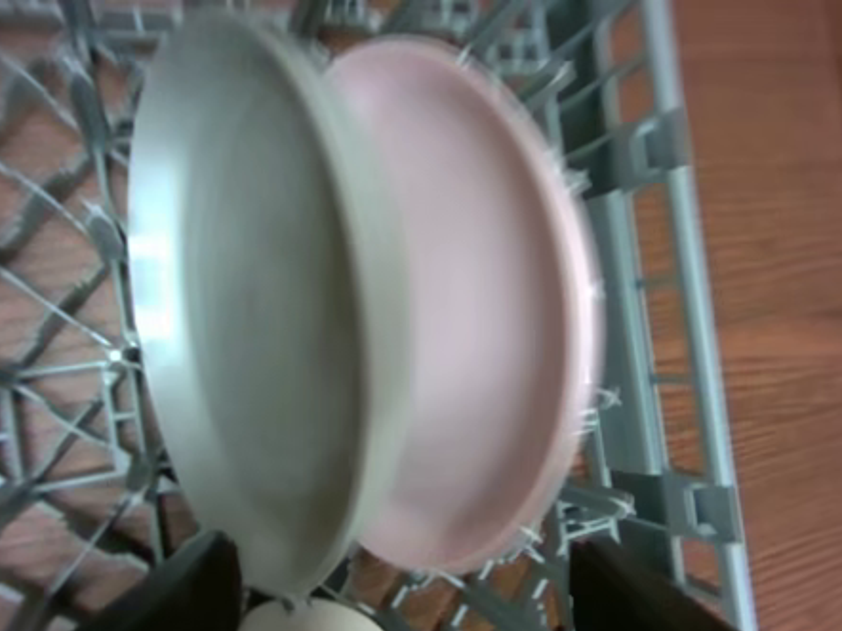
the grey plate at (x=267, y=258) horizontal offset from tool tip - 4.7 cm left
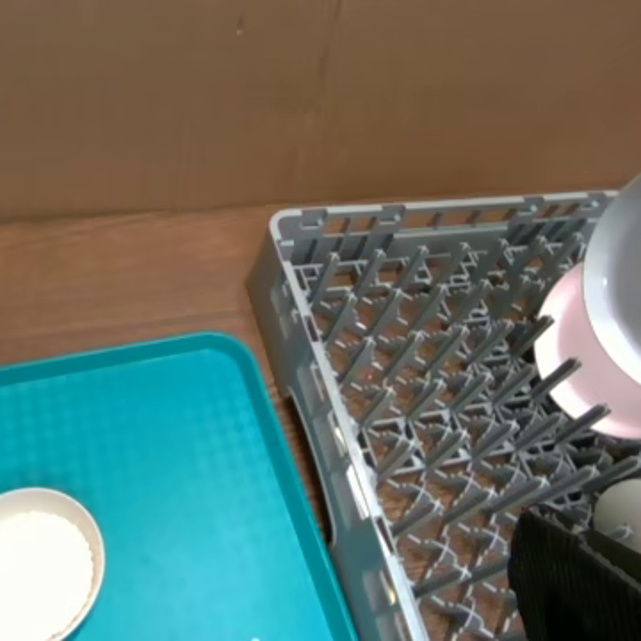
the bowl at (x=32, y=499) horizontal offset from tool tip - 16.9 cm left
